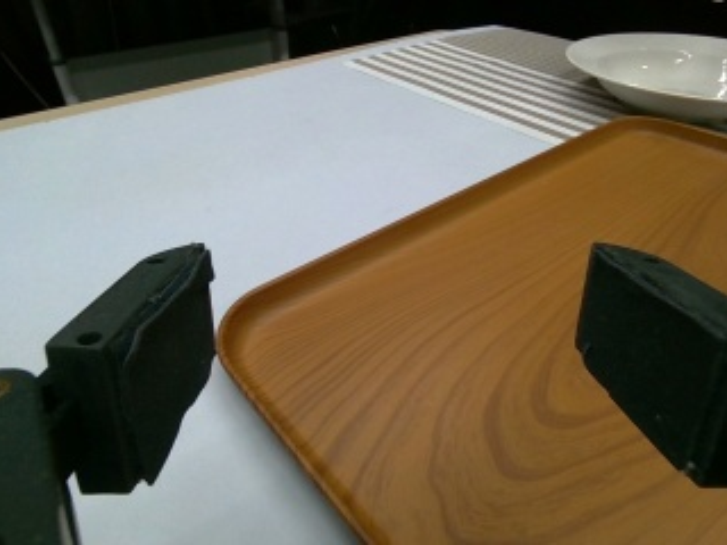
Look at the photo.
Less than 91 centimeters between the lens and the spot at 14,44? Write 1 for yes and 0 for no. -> 0
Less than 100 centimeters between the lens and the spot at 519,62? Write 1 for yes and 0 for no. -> 1
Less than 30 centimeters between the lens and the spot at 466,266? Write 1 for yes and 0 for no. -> 1
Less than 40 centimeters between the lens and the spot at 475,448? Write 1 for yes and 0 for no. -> 1
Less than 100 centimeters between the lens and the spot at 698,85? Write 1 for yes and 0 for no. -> 1
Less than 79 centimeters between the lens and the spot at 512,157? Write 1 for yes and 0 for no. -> 1
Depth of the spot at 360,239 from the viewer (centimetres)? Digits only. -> 25.7
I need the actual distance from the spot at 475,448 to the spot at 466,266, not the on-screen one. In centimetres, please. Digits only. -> 10.5
